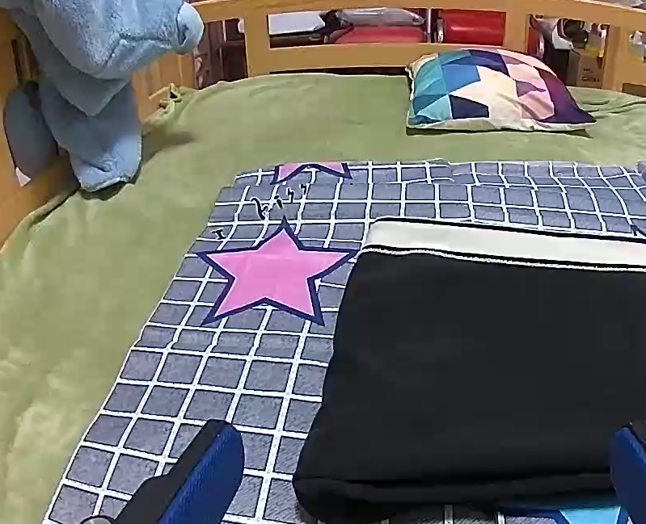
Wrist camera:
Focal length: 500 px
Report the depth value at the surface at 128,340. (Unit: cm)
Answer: 48.5
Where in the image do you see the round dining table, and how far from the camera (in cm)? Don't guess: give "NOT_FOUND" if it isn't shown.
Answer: NOT_FOUND
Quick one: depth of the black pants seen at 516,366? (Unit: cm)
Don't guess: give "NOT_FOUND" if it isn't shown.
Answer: 34.7
